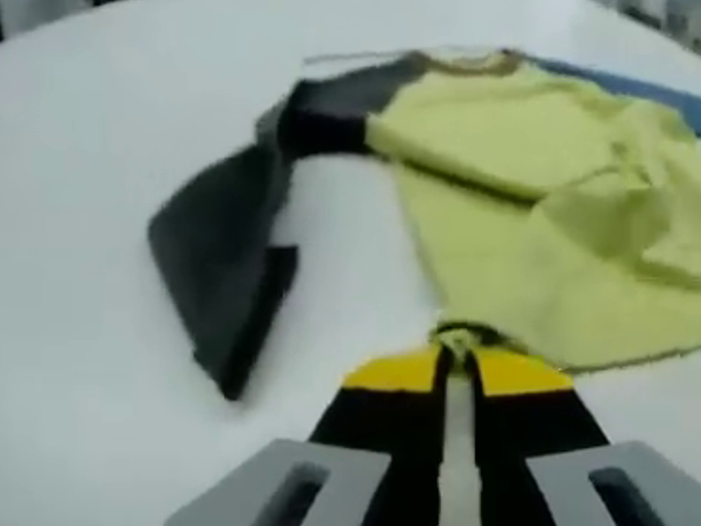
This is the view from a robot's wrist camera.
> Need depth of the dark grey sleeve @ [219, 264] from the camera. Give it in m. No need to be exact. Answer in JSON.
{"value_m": 0.20}
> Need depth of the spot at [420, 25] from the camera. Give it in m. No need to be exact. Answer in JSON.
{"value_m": 0.48}
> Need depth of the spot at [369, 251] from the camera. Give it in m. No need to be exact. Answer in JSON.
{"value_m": 0.22}
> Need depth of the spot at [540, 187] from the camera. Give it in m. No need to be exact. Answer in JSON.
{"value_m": 0.22}
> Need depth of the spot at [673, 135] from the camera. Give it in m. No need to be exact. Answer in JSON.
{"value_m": 0.26}
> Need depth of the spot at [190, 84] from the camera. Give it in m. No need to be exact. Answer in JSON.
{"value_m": 0.37}
